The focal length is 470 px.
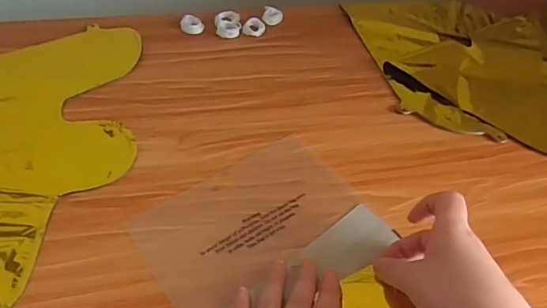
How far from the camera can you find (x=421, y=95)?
0.548 meters

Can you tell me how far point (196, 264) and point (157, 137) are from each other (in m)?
0.155

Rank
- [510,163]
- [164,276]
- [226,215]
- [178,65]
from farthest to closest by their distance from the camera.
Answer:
1. [178,65]
2. [510,163]
3. [226,215]
4. [164,276]

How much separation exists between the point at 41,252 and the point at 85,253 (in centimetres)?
3.6

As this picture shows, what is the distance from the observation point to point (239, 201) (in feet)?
1.439

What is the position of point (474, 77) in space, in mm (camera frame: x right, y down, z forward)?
(245, -93, 570)

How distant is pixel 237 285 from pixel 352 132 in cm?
21.4

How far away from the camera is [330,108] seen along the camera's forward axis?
20.96 inches

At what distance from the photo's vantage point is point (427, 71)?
0.569m

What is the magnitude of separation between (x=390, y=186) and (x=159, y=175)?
22.4 centimetres

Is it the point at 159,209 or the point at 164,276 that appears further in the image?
the point at 159,209

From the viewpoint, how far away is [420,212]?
1.274 feet

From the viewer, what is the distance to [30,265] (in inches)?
15.09

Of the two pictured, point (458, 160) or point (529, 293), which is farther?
point (458, 160)

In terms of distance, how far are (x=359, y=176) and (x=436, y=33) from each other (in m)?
0.283

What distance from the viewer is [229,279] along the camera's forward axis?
1.259 ft

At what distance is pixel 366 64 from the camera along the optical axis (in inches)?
23.10

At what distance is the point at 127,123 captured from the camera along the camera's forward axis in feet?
1.628

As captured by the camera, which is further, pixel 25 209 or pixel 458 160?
pixel 458 160

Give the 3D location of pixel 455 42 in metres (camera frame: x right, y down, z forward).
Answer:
(0.236, -0.145, 0.606)

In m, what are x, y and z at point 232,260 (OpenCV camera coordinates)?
(-0.035, 0.090, 0.398)

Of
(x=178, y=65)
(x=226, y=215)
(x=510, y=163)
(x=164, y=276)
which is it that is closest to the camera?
(x=164, y=276)

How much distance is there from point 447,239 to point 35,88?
450 mm
